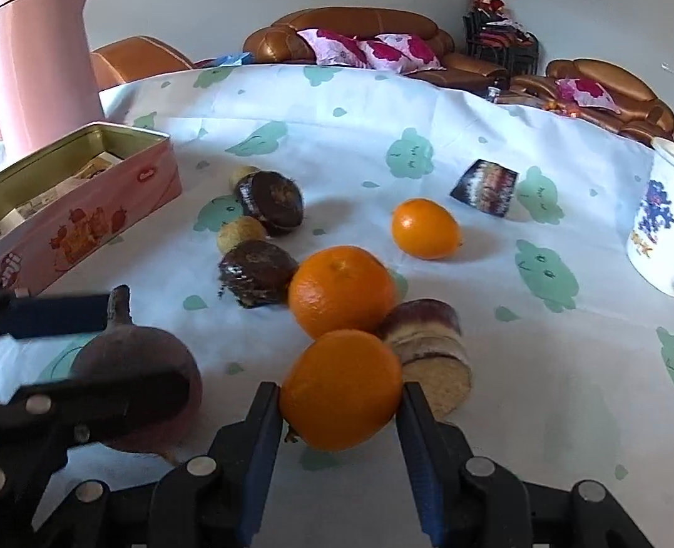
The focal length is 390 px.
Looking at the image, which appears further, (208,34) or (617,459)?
(208,34)

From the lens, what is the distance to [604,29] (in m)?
2.47

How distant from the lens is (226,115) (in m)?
0.38

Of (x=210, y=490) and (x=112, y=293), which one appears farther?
(x=112, y=293)

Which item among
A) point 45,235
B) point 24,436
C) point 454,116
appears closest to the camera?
point 24,436

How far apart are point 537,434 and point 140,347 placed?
0.522ft

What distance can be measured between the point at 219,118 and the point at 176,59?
107.4 centimetres

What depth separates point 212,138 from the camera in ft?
1.22

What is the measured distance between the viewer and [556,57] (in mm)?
3028

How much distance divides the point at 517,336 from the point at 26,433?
0.661 ft

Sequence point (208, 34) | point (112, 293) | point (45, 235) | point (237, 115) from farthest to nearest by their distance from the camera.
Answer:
point (208, 34)
point (237, 115)
point (45, 235)
point (112, 293)

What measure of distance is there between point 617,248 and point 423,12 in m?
3.86

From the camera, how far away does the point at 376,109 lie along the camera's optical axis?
1.150 feet

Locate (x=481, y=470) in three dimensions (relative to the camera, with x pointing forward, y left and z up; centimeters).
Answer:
(7.2, -3.2, -4.3)

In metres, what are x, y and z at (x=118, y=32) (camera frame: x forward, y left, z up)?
(1.753, 1.347, 1.521)

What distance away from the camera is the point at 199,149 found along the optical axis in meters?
0.35

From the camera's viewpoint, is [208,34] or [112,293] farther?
[208,34]

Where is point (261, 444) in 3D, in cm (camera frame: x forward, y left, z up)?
(8.7, 1.9, -4.2)

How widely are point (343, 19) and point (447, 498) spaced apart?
10.178 feet

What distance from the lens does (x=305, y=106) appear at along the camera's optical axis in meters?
0.37

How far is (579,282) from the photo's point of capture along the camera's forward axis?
213mm

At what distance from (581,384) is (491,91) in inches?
75.08

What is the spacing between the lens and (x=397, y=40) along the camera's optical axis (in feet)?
8.38
